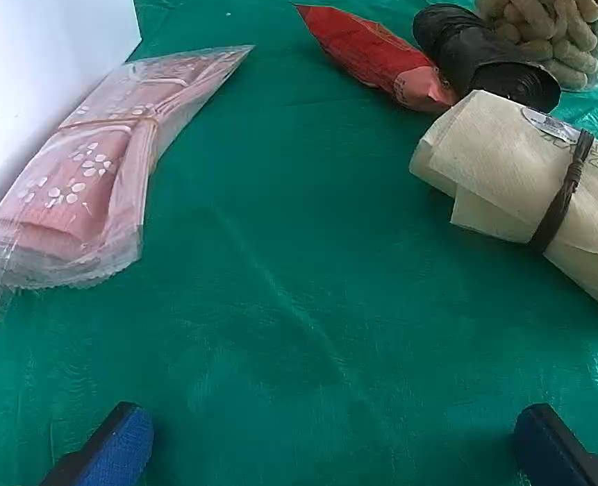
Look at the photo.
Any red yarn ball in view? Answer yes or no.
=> No.
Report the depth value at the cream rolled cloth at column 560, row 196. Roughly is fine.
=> Approximately 12 cm.
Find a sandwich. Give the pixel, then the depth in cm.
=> Sandwich not found.
